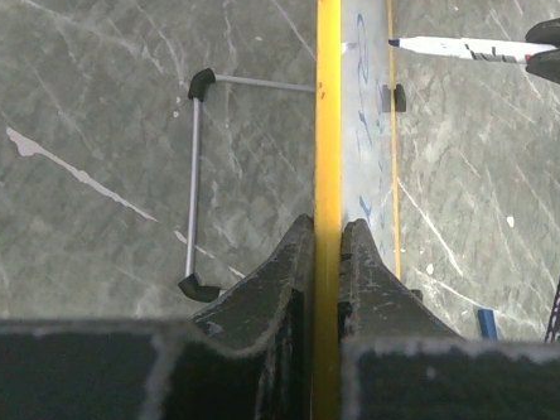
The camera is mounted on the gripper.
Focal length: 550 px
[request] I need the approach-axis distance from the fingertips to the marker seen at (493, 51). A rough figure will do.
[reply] 13 cm.
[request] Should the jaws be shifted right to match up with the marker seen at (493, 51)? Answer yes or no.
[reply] Yes.
